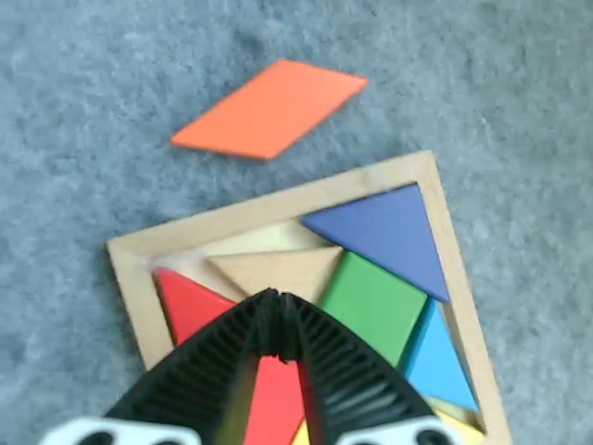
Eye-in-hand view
> Tell me the distance between the camera and the spot at x=336, y=239. Measure in centimetres. Leave out the unit.
15.5
> Let me know the depth of the spot at x=416, y=146. Measure in centimetres. Leave out the unit.
17.2
> Depth check: which is nearer the camera, the spot at x=510, y=102 or the spot at x=72, y=104?
spot at x=72, y=104
> Guess how far the spot at x=417, y=250 is from the lens. Measure in centimetres. Leave out the unit.
16.2
> does the spot at x=135, y=224 exceed 9 centimeters in distance from the camera
Write 1 for yes and 0 for no.
1
> Estimate the camera's range to the spot at x=491, y=19. Measure in centimetres. Leave out the unit.
18.1
> Let me check the distance from the spot at x=135, y=224 to the spot at x=491, y=19. Measure in centimetres. Leave out the unit.
16.9
